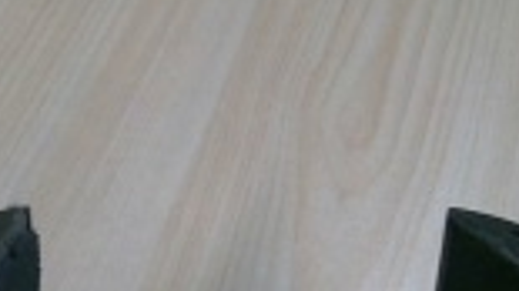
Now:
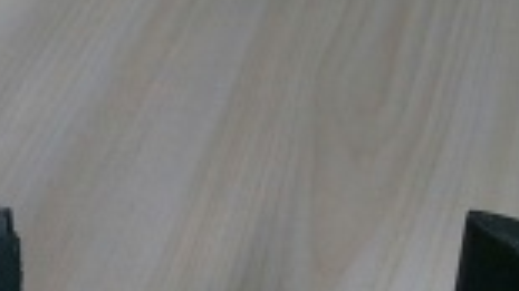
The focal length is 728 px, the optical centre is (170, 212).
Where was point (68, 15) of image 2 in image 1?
[31, 36]
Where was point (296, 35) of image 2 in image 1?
[280, 59]
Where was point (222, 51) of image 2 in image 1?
[199, 78]
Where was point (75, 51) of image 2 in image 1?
[37, 79]
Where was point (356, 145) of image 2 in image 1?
[343, 186]
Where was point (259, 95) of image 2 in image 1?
[238, 129]
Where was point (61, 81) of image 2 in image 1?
[22, 114]
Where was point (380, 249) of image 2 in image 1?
out of view
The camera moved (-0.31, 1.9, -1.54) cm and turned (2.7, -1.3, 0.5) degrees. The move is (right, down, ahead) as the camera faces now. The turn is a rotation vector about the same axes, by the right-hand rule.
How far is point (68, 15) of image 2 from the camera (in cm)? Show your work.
Match in image 1: (31, 36)
Lens distortion: small
Without the rotation = (31, 36) rotated by (-2.7, 1.3, -0.5) degrees = (48, 74)
Shift in y = 74 - 15 = 59 px
Pixels from centre = 74 - 212 = -138 px
Depth = (focal length * move down - pixels from centre * move ahead) / shift = (728 * 1.9 - (-138) * (-1.54)) / 59 = (1383.2 - 212.52) / 59 = 1170.68 / 59 = 19.8 cm
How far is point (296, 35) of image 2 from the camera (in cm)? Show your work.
Match in image 1: (280, 59)
Lens distortion: small
Without the rotation = (280, 59) rotated by (-2.7, 1.3, -0.5) degrees = (295, 93)
Shift in y = 93 - 35 = 58 px
Pixels from centre = 93 - 212 = -119 px
Depth = (focal length * move down - pixels from centre * move ahead) / shift = (728 * 1.9 - (-119) * (-1.54)) / 58 = (1383.2 - 183.26) / 58 = 1199.94 / 58 = 20.7 cm
